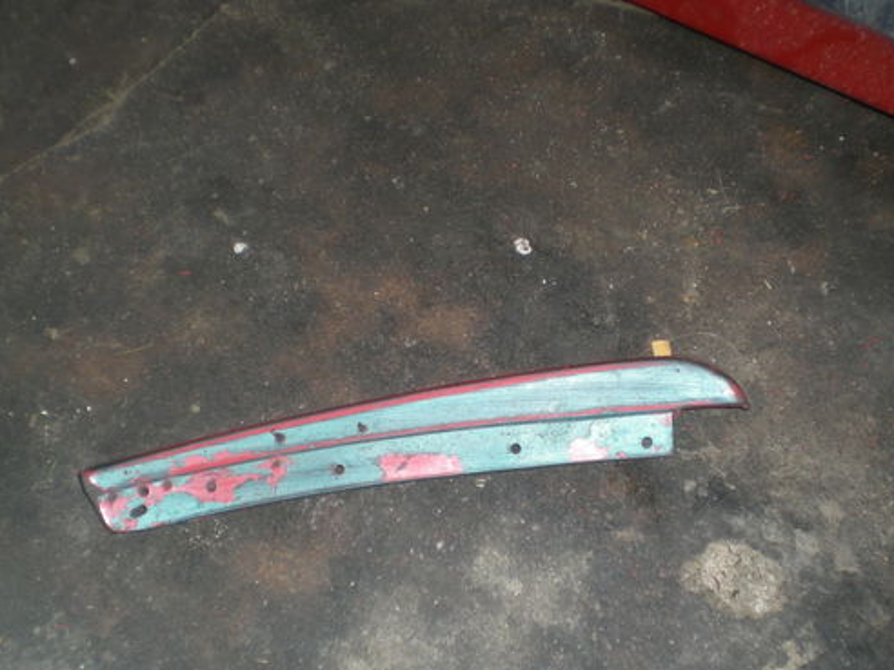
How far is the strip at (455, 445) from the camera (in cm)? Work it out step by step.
Opposite edges: (83, 487), (740, 395)
Actual size: about 35.5 cm
Size in the image = sqrt((740 - 83)^2 + (487 - 395)^2) = 663 px
Focal length: about 1280 px
Distance = focal length * actual size / size in the image = 1280 * 35.5 / 663 = 68.5 cm
